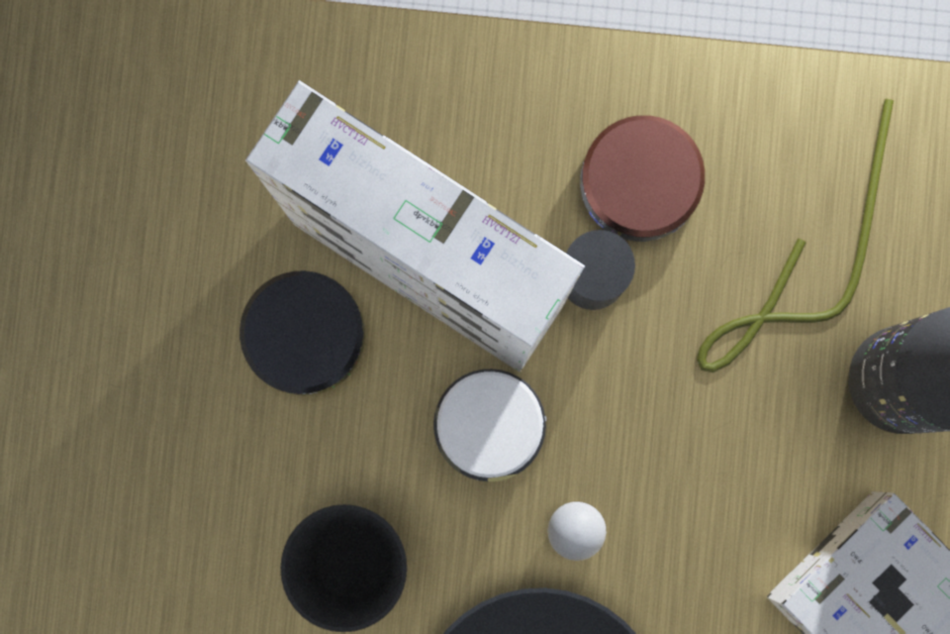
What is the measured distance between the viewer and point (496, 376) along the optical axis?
1168mm

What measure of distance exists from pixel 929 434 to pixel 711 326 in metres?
0.170

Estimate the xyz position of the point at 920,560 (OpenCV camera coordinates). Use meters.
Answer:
(0.294, 0.160, 1.217)

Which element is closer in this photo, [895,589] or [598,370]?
[895,589]

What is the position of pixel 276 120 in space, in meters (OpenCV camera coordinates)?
(-0.110, -0.109, 1.027)

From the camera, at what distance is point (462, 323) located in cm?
118.3

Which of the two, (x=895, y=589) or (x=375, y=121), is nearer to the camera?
(x=895, y=589)

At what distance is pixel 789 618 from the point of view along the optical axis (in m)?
1.268

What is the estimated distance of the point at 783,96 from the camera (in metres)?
1.311

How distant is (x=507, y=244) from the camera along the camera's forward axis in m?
1.021

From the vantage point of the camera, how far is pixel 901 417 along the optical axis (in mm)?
1192

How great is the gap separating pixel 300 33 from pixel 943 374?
0.519m

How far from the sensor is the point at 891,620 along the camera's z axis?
1214 millimetres

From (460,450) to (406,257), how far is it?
188mm

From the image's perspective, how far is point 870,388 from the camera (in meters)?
1.227

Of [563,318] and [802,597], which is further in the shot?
[563,318]

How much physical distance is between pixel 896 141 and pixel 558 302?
15.80 inches
